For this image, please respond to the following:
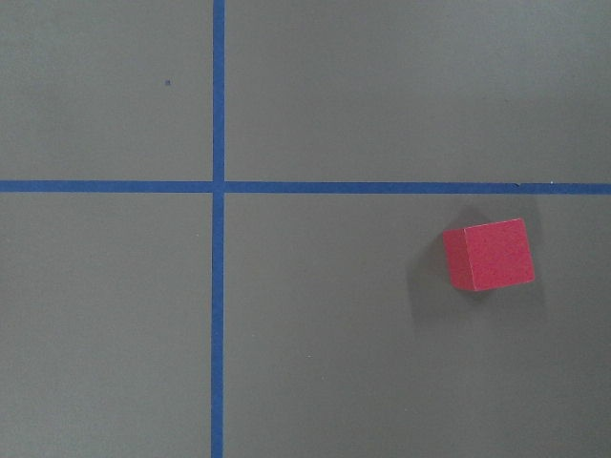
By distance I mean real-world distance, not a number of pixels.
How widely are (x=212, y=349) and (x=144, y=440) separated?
0.310ft

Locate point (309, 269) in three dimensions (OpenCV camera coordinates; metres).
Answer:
(0.004, 0.034, 0.388)

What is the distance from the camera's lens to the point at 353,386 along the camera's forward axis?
1.267 feet

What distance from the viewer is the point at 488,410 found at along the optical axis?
1.284 feet

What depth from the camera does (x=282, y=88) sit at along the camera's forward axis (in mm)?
392

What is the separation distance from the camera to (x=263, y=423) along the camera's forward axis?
1.250 ft

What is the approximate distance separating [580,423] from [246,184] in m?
0.37

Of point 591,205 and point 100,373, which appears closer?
point 100,373

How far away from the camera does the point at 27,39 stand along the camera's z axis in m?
0.38

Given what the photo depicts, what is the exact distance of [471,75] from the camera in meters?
0.40

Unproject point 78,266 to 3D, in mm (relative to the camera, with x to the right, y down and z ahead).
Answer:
(-193, 30, 377)

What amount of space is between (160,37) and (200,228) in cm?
17.1

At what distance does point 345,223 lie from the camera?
0.39 metres

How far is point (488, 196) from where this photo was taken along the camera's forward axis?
39.8cm

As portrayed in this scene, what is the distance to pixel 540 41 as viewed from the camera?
40.6 centimetres

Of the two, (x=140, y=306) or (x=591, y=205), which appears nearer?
(x=140, y=306)

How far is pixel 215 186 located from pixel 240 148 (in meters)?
0.04

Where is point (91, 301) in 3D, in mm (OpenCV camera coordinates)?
(-182, 60, 376)

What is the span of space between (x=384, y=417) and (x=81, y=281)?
286 millimetres

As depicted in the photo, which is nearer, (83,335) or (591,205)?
(83,335)

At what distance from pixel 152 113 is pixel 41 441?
0.29 metres
